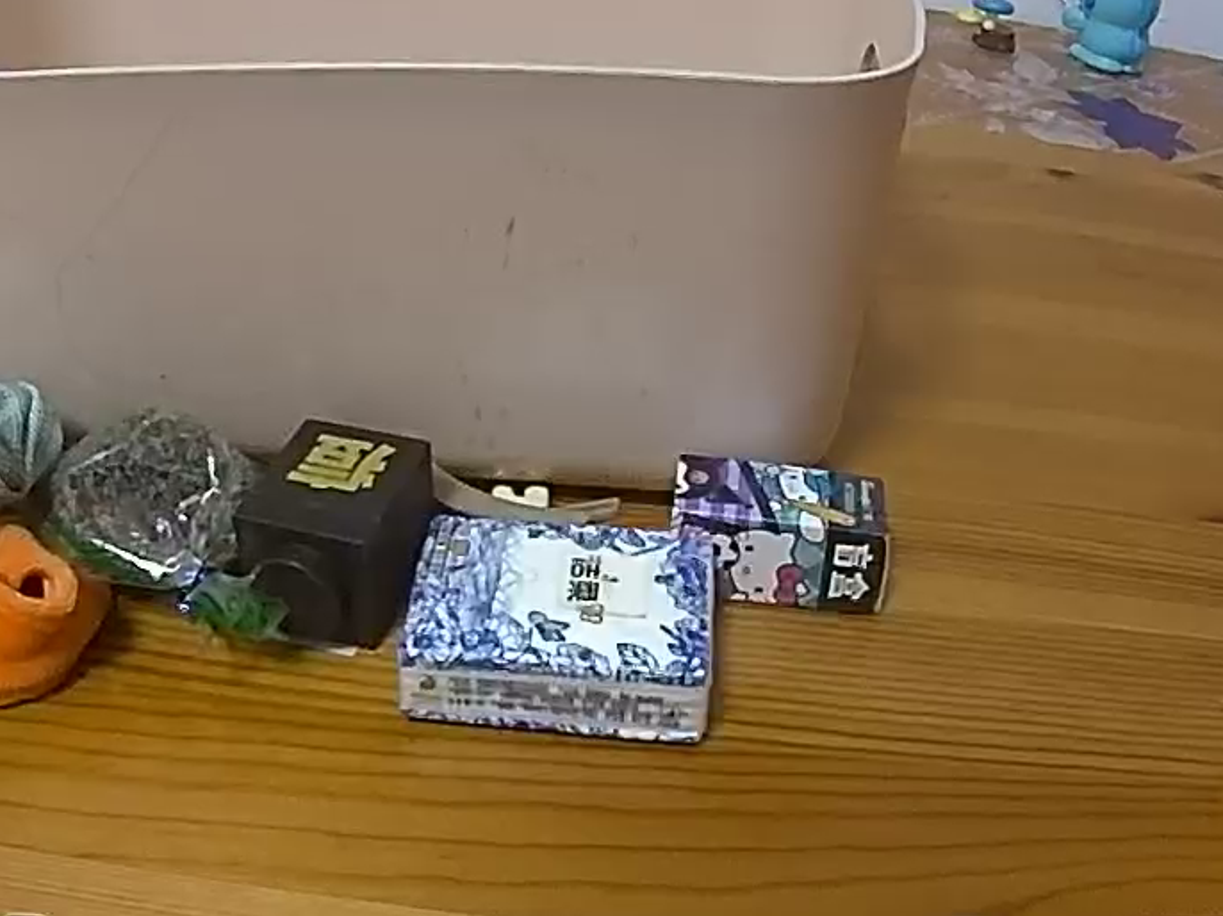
### Does the blue-patterned box at x=528, y=622 come in narrower than 3.3 centimetres? Answer yes or no.
no

### with the blue-patterned box at x=528, y=622 as reference, is the beige plastic bin at x=519, y=173 up or down in the image
up

